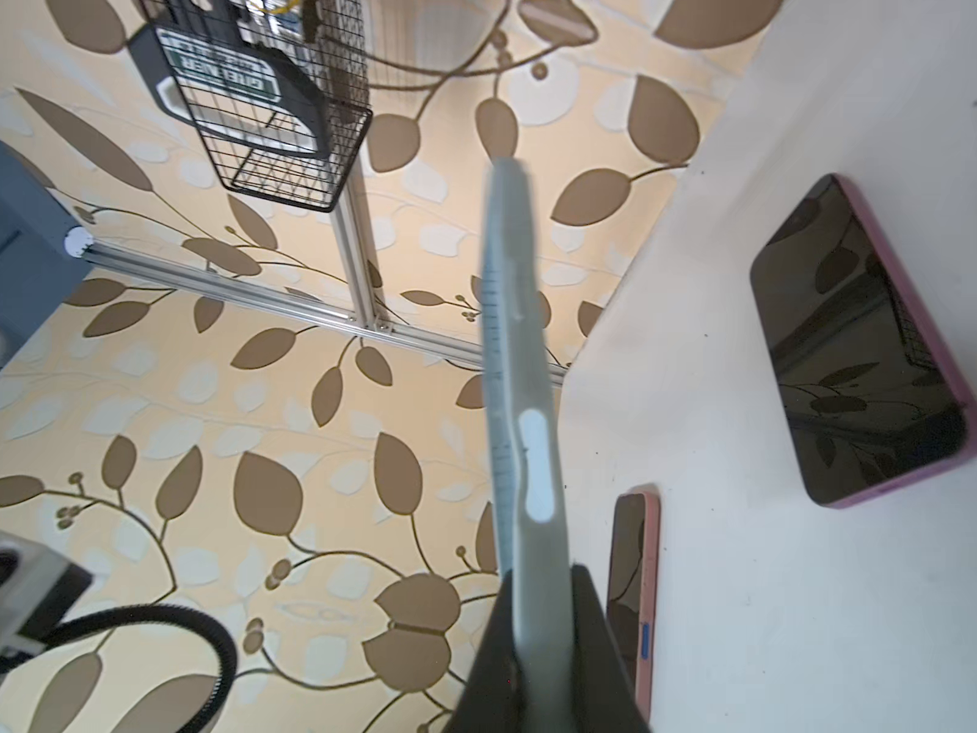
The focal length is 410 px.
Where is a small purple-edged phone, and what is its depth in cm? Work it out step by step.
Position in the image: (882, 410)
Edges: (777, 381), (922, 304)
Size in the image = sqrt((922 - 777)**2 + (381 - 304)**2) = 164 px
Physical size ~ 7.0 cm
Distance from the camera = focal length * physical size / size in the image = 410 * 7.0 / 164 = 17.5 cm
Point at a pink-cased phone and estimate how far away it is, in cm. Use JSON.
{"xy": [972, 413], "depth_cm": 13.2}
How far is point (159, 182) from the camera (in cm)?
63.6
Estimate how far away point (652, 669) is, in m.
0.287
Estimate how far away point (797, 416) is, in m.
0.201
